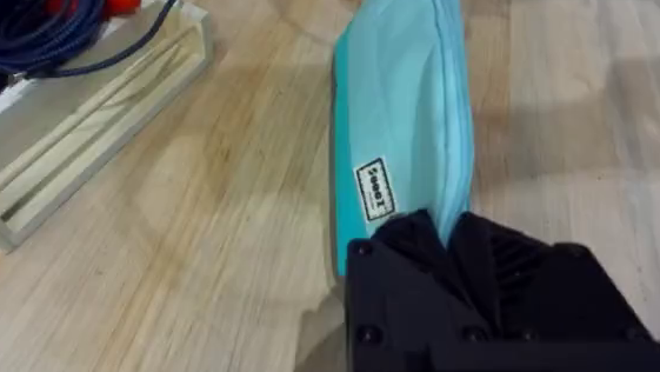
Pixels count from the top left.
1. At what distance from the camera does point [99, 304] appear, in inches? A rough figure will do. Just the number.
9
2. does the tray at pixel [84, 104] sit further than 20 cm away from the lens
yes
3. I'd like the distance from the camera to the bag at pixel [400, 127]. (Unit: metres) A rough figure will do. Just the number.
0.21
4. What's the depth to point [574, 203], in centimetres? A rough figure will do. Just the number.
30
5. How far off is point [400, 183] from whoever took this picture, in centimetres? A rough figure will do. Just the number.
20
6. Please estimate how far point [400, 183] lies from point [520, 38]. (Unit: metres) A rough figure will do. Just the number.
0.29
